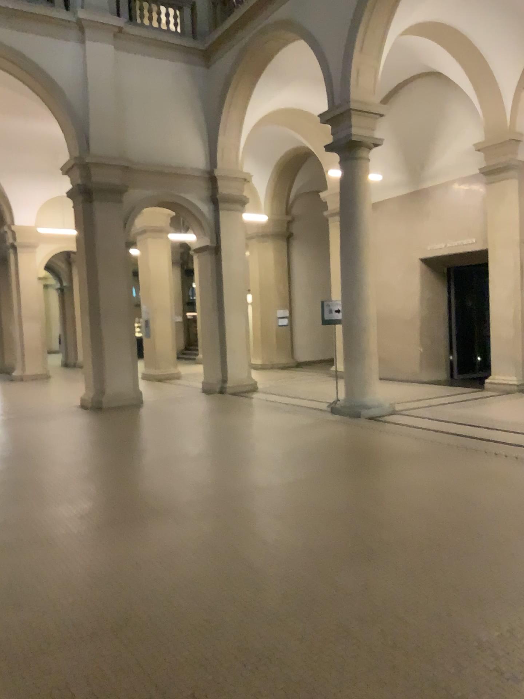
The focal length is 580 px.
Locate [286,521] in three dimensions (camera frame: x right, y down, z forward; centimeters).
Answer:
(19, 135, 439)

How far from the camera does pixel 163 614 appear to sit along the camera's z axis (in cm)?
312

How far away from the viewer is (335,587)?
3.35 m

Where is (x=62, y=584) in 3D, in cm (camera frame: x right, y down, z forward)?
(-119, 146, 352)

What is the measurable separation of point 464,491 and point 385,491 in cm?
64

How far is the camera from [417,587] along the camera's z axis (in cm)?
332

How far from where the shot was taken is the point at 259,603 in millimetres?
3191

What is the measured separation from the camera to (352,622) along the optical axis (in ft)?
9.75

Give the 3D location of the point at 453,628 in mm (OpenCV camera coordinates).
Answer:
(949, 1412, 2885)

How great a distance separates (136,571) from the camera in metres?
3.67

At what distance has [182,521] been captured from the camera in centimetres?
449

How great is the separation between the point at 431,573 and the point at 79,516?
276cm

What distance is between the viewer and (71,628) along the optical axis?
303 centimetres

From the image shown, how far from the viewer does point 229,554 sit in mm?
3854
